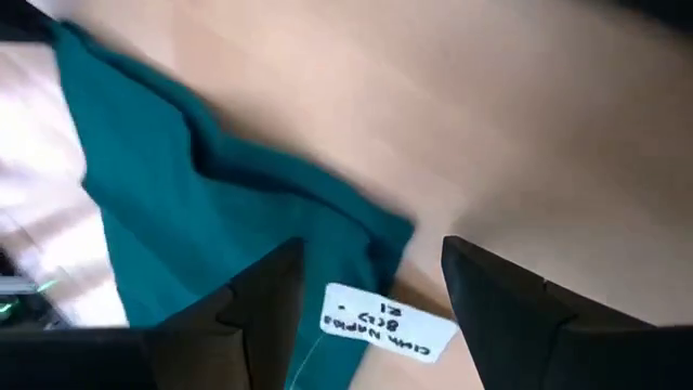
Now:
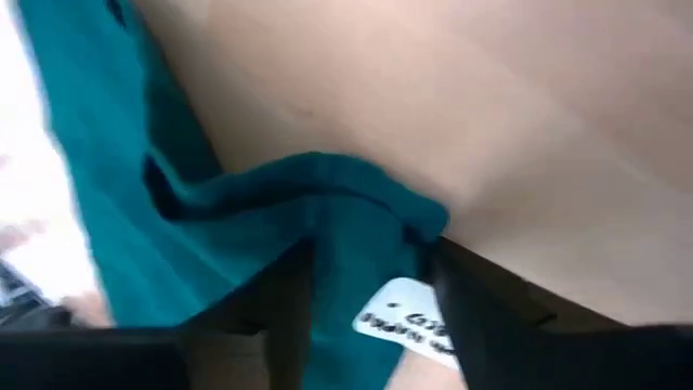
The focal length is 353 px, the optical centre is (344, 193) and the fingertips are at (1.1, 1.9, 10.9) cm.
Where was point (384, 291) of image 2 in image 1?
[328, 296]
